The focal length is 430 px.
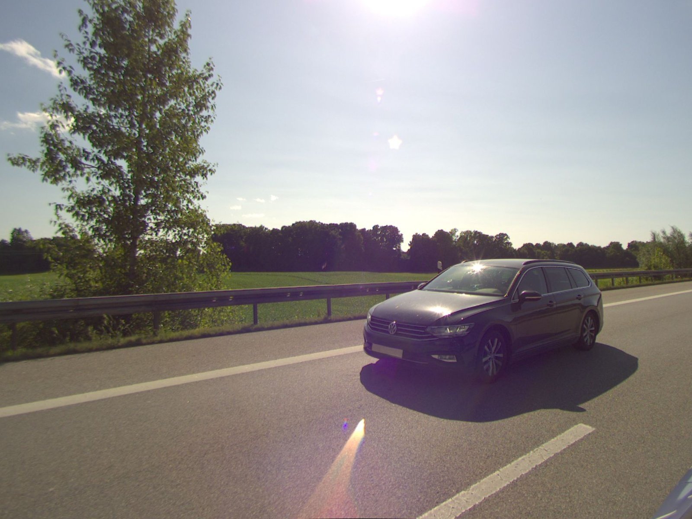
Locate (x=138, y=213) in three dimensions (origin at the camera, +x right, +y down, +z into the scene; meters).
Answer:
(-4.92, -1.06, 10.40)

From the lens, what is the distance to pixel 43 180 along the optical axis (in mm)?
10232

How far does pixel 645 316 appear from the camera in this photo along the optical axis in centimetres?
1044

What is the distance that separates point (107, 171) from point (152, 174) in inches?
74.8

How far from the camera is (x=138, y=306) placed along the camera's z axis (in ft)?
24.8

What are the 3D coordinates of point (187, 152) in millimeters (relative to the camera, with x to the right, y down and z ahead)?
(-4263, -2793, 11750)

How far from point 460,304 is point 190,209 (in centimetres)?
935

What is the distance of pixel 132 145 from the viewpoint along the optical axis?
35.4ft

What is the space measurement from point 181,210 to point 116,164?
84.6 inches

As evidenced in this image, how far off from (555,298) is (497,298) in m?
1.16

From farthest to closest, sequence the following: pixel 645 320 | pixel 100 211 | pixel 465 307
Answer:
pixel 100 211 → pixel 645 320 → pixel 465 307

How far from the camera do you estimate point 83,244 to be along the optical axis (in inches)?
445

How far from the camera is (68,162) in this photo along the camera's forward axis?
9.84 meters

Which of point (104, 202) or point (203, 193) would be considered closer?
point (104, 202)

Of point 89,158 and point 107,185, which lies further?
point 107,185

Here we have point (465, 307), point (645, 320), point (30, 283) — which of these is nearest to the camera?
point (465, 307)

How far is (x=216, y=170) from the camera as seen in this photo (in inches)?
517

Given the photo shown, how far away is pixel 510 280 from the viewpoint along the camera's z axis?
803 cm

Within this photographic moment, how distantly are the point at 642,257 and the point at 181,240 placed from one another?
5591 cm

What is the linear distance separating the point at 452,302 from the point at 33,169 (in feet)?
33.9

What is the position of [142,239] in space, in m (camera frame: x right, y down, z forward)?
(-5.62, -0.54, 12.15)

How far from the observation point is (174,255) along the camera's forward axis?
11330 millimetres

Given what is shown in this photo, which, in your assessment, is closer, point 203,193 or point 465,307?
point 465,307
